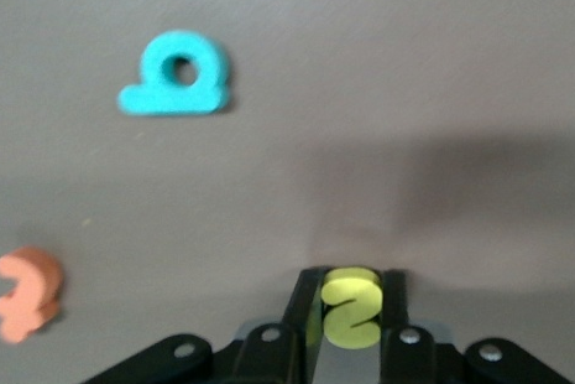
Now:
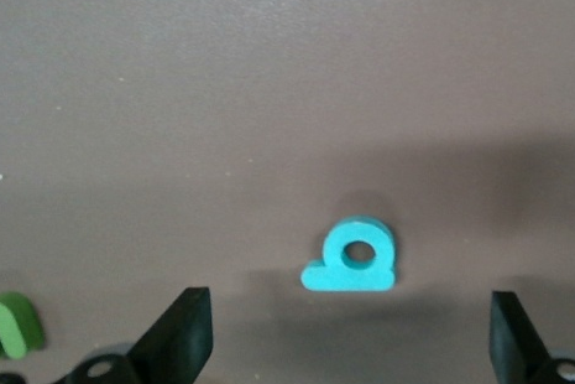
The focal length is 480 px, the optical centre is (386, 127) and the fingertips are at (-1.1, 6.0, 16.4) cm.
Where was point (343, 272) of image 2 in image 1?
[163, 91]
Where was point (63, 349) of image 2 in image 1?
out of view
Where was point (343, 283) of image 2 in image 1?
[162, 103]
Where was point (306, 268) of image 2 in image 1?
[124, 88]
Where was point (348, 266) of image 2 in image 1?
[168, 84]
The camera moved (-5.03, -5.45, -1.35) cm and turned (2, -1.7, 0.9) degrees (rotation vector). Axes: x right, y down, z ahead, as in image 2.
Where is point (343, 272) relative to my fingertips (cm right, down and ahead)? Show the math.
Same point in image 1: (163, 91)
Lens distortion: small
Without the rotation = (163, 91) rotated by (-2, 1.7, -0.9) degrees = (180, 112)
Parallax in x = 180 - 343 = -163 px
Pixels from centre = 180 - 386 = -206 px
Depth = (focal length * move right - pixels from centre * move ahead) / parallax = (480 * (-5.03) - (-206) * (-1.35)) / (-163) = (-2414.4 - 278.1) / (-163) = -2692.5 / (-163) = 16.5 cm
Right of the camera = (x - centre x) * depth / focal length = (343 - 386) * 16.5 / 480 = -1.5 cm
Down from the camera = (y - centre y) * depth / focal length = (272 - 127) * 16.5 / 480 = 5.0 cm
From the fingertips = (right, down, depth) - fingertips = (-1.5, 5.0, 16.5) - (-1.1, 6.0, 16.4) = (-0.4, -1.0, 0.1) cm
Between the fingers? yes
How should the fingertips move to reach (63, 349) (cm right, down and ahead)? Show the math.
Same point in image 1: out of view, so can't triangulate
Depth ≈ 18.7 cm
Right of the camera ≈ -12.7 cm
Down from the camera ≈ 8.8 cm
From the fingertips = (right, down, depth) - fingertips = (-12.7, 8.8, 18.7) - (-1.1, 6.0, 16.4) = (-11.6, 2.8, 2.3) cm
Between the fingers? no
